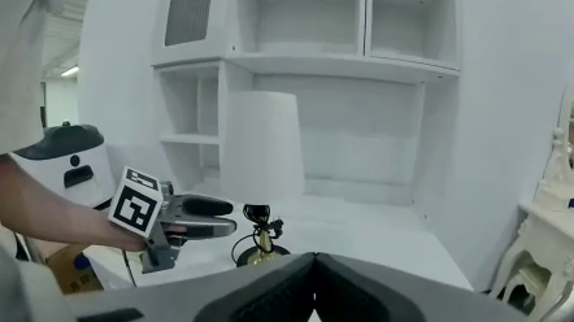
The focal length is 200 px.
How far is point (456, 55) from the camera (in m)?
0.461
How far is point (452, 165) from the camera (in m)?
0.517
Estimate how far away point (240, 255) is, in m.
0.428
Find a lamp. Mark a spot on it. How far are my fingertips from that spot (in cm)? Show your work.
Where the fingertips would meet: at (302, 249), depth ≈ 10.7 cm
Lamp: at (261, 157), depth ≈ 29.2 cm
Ahead = object depth − fingertip depth = 29.2 − 10.7 = 18.5 cm
Right of the fingertips ≈ -7.3 cm
Down from the fingertips ≈ -5.3 cm
Straight-line distance = √(ahead² + right² + down²) = √(18.5² + (-7.3)² + (-5.3)²) = 20.6 cm
